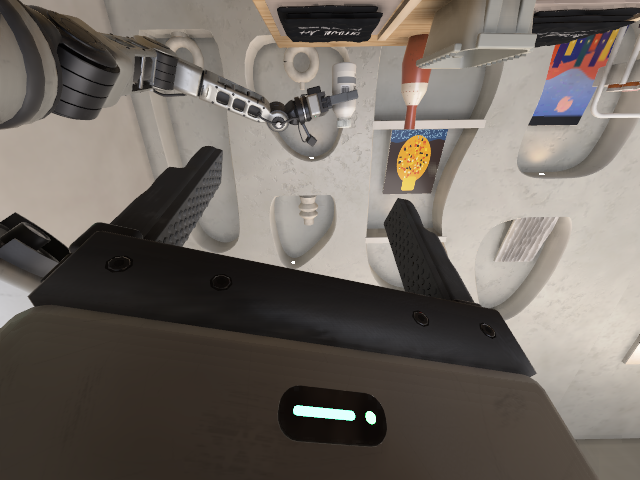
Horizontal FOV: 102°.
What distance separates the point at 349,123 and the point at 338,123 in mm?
30

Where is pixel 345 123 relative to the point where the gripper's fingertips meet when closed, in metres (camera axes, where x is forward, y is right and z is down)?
(0.569, 0.075, -0.292)

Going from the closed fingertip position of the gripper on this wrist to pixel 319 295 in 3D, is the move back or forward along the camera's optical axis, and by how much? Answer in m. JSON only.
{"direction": "back", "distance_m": 0.086}

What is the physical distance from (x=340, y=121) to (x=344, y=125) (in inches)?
0.61

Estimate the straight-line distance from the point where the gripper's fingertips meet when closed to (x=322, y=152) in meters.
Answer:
1.455

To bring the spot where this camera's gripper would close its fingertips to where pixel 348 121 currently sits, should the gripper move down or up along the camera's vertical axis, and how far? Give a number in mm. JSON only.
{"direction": "up", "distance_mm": 298}

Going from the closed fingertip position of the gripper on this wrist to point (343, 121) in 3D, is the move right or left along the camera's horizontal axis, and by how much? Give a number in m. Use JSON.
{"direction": "right", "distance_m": 0.069}

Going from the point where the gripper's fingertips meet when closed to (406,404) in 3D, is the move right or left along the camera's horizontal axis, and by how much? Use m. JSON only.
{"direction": "right", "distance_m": 0.021}

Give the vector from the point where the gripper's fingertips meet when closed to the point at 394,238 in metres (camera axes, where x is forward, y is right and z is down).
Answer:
(-0.006, 0.046, 0.028)

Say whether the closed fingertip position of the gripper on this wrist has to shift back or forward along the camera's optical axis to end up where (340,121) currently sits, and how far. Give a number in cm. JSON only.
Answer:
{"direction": "forward", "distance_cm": 56.9}

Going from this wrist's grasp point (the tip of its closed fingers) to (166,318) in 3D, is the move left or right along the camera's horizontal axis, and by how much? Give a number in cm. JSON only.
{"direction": "left", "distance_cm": 2.4}

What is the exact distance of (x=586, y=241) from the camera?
1.628 m

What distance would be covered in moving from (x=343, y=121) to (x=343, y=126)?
1.3cm

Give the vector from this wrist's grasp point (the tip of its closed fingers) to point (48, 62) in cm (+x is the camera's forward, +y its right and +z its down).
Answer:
(9.0, -24.4, -13.4)

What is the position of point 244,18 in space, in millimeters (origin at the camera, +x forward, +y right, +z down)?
(1147, -332, -973)

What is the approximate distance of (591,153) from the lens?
152.7 centimetres

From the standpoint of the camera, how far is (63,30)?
0.280 m

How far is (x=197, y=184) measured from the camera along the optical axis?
10.6 centimetres

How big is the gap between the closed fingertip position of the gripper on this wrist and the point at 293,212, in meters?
1.544

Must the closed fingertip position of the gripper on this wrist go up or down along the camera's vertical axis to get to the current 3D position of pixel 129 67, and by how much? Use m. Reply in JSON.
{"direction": "up", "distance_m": 0.218}
